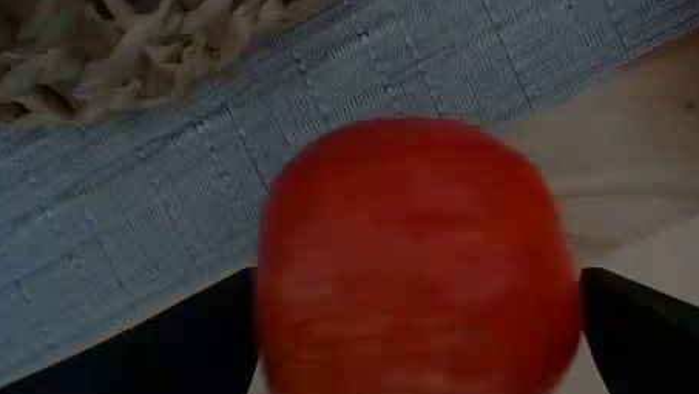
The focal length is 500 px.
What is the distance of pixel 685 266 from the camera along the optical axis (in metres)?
0.150

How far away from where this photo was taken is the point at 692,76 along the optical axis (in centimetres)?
14.3

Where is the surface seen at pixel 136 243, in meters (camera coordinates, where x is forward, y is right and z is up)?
(0.162, -0.067, -0.015)

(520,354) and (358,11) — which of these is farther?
(358,11)

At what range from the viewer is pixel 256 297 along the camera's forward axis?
0.094 metres

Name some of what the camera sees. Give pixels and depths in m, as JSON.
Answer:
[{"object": "grey woven mat", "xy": [352, 95], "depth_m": 0.152}]

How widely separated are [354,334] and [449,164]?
0.107 feet

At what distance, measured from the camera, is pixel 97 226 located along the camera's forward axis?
0.163 meters

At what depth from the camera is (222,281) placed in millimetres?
95

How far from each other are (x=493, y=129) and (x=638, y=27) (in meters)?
0.052

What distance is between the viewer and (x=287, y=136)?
15.5 cm

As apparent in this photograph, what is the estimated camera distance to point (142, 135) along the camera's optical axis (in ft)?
0.519

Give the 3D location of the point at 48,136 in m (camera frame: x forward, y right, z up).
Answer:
(0.161, -0.093, 0.019)

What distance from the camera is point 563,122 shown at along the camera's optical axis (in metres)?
0.148

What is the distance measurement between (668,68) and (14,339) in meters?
0.224

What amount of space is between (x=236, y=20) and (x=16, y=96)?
0.047 metres

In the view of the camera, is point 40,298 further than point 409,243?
Yes
